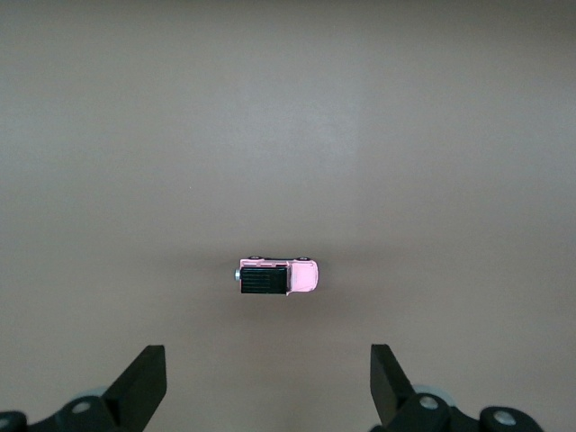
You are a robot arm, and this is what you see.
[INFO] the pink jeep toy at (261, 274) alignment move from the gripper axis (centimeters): left: 4, down: 6
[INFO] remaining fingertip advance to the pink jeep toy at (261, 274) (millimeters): 370
